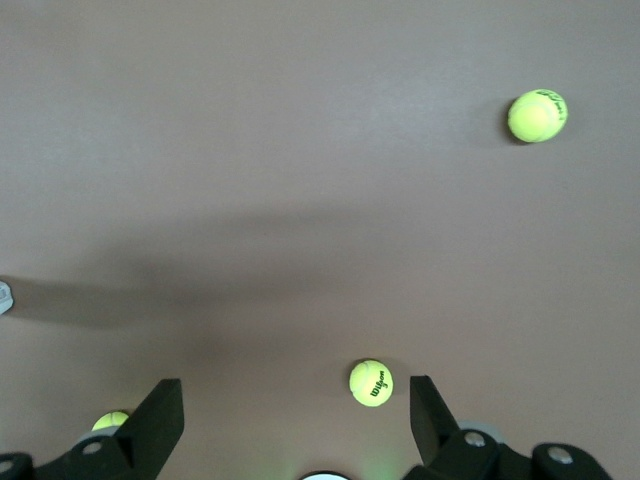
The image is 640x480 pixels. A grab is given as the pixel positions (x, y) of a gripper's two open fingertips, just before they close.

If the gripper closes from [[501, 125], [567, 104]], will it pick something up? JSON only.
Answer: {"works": true}

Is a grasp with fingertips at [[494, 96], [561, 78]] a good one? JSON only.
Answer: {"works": false, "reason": "slips"}

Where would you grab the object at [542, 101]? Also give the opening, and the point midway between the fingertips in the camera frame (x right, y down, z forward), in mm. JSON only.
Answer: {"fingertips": [[531, 83], [536, 149]], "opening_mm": 86, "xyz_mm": [280, -165, 509]}

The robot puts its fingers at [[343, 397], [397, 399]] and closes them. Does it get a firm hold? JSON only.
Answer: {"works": false, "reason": "slips"}

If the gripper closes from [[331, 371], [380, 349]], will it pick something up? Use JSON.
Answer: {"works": false, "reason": "misses"}

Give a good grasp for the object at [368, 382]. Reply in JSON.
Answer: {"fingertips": [[344, 381], [398, 379]]}

